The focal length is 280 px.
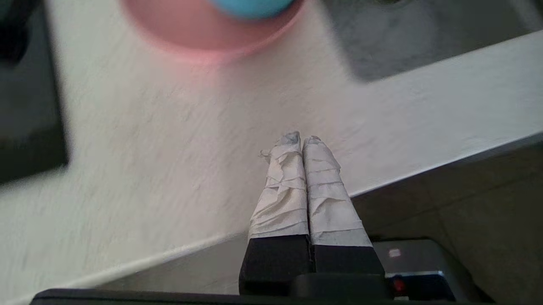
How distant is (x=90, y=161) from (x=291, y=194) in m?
0.253

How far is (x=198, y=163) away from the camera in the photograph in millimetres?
264

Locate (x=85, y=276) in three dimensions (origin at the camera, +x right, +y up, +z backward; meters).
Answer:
(-0.171, -0.108, -0.242)

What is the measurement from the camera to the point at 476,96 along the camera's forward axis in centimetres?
27.2

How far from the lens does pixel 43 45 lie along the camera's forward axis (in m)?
0.296

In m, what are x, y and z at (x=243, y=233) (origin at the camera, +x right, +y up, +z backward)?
(-0.029, -0.070, -0.250)

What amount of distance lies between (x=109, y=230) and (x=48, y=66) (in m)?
0.193

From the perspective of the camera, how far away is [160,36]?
0.280 meters

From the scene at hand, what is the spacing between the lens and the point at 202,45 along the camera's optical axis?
0.939 feet

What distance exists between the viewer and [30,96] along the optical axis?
0.916ft

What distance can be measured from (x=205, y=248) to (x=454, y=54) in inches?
12.50

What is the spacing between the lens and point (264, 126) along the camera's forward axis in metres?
0.272

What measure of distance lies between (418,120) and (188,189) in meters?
0.233

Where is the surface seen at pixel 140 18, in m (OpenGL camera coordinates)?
(-0.143, 0.145, -0.283)

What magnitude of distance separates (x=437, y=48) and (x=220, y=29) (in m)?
0.232

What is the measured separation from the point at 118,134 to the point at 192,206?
10.8 centimetres

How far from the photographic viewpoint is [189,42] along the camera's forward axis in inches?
11.24

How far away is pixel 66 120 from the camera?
0.914 feet
